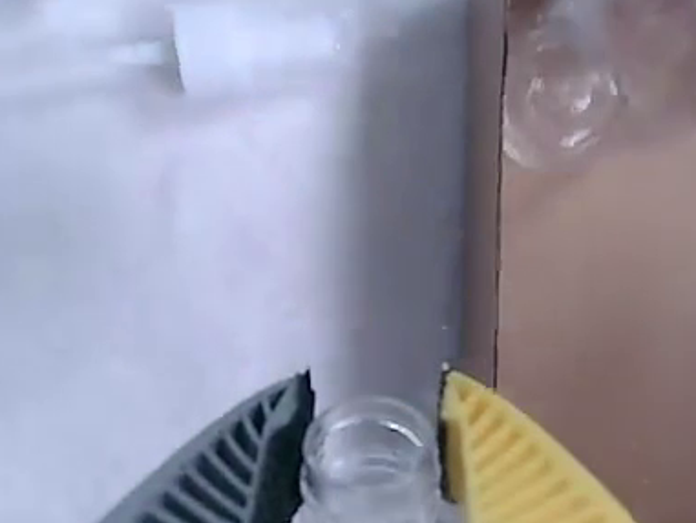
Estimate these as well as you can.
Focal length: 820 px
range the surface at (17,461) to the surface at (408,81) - 6 in
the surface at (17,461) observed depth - 9 in
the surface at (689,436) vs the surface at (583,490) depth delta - 5 in
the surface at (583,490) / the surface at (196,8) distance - 7 in
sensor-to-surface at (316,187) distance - 9 in
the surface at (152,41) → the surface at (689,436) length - 7 in
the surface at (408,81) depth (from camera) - 9 in
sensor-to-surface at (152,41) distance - 9 in
